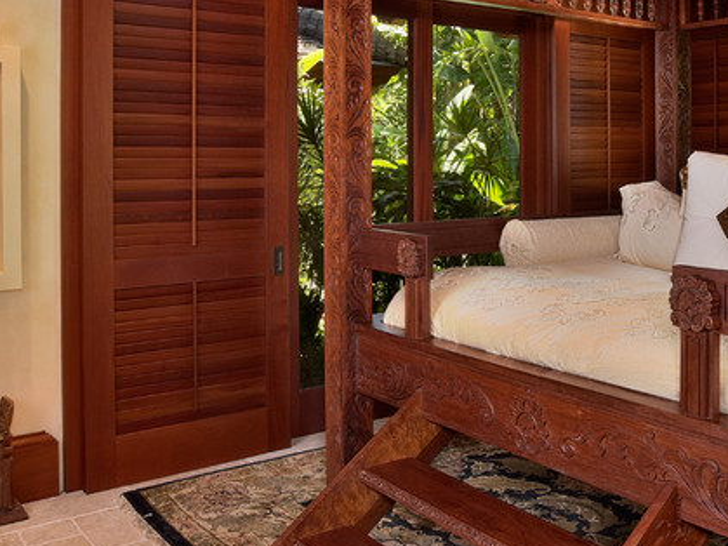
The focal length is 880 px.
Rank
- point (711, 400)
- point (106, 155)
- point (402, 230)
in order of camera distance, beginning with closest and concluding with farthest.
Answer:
point (711, 400) < point (402, 230) < point (106, 155)

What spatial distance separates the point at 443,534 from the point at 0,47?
2.50 meters

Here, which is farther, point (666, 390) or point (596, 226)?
point (596, 226)

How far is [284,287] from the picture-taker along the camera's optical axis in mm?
4270

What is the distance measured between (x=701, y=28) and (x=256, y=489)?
10.3ft

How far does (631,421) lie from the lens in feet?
7.15

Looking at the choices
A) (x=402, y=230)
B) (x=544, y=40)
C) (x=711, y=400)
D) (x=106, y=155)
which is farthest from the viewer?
(x=544, y=40)

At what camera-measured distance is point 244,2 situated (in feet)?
13.2

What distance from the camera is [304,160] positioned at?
450 cm

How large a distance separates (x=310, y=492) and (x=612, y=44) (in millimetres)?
2901

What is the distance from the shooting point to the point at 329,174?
3300mm

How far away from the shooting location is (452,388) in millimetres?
2851

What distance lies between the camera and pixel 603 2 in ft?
12.9

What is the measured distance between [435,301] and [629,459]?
3.69ft

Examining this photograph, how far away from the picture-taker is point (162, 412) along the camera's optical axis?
13.3 ft

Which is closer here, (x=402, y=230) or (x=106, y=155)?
(x=402, y=230)

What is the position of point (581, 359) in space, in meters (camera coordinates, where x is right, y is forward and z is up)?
(0.61, 2.44, -0.24)

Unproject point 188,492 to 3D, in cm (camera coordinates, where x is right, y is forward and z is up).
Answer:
(-68, 383, -87)

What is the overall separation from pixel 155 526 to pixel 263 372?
0.92 metres

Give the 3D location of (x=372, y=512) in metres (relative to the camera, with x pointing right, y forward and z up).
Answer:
(0.05, 2.96, -0.76)

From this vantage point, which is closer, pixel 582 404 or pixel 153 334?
pixel 582 404

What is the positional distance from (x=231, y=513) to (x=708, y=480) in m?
2.06

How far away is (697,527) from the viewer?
209 cm
